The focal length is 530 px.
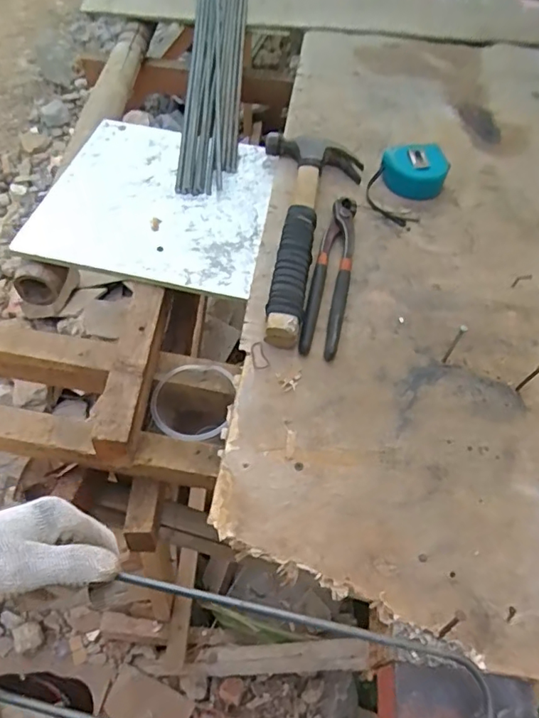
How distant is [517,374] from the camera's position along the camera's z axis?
0.526 meters

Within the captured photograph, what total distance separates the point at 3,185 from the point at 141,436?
2.012m

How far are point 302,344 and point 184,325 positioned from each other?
0.253 metres

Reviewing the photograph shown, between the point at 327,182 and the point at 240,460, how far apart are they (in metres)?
0.393

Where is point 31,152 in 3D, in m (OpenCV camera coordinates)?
(-1.044, -0.907, 2.321)

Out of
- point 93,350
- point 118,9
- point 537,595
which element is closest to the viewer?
point 537,595

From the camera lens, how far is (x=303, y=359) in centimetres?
52.4

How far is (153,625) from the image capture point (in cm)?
121.5

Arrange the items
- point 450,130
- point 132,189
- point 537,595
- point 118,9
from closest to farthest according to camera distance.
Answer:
point 537,595 → point 132,189 → point 450,130 → point 118,9

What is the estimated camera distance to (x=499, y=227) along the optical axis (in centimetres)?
65.0

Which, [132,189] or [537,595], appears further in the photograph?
[132,189]

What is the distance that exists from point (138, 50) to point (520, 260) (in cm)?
76.4

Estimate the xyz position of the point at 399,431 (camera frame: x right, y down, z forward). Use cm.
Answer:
(11.8, 6.6, 48.0)

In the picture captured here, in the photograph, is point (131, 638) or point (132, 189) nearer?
point (132, 189)

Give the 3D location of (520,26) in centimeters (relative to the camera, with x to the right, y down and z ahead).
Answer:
(48.0, -63.6, 101.2)

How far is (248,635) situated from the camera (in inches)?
45.63

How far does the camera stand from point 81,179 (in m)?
0.672

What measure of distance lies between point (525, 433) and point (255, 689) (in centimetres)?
103.0

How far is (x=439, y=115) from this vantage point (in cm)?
80.6

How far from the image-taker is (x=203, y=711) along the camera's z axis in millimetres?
1185

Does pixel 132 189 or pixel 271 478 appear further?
pixel 132 189

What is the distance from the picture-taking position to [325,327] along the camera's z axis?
55.1 cm

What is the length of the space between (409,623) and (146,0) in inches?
45.19
